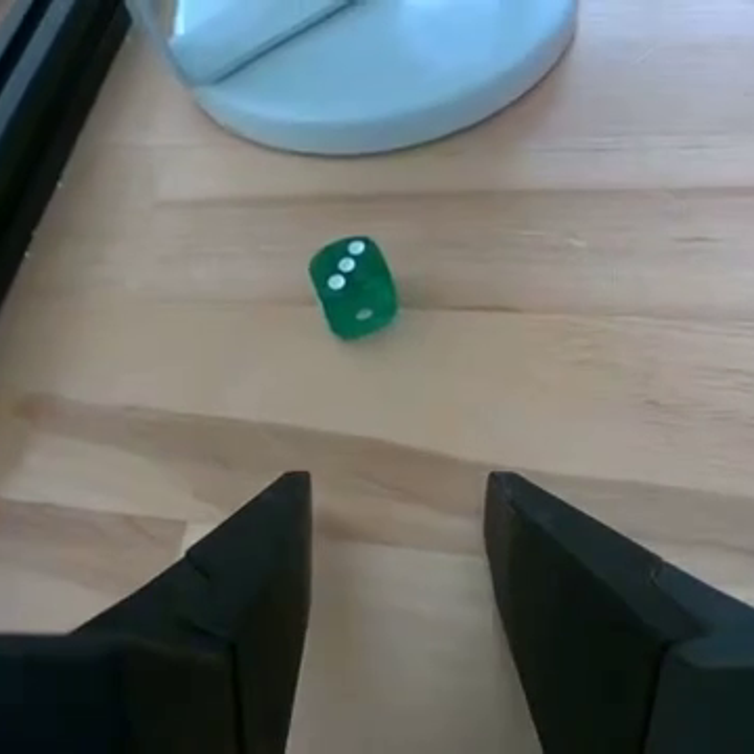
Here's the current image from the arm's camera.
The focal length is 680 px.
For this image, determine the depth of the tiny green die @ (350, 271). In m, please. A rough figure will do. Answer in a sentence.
The tiny green die @ (350, 271) sits about 0.12 meters away.
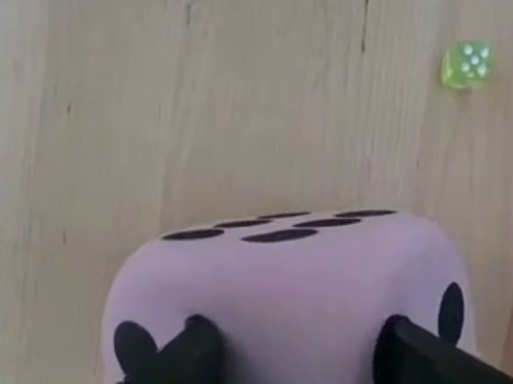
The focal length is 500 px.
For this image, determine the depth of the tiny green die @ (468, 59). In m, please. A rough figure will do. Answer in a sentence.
The tiny green die @ (468, 59) sits about 0.18 meters away.
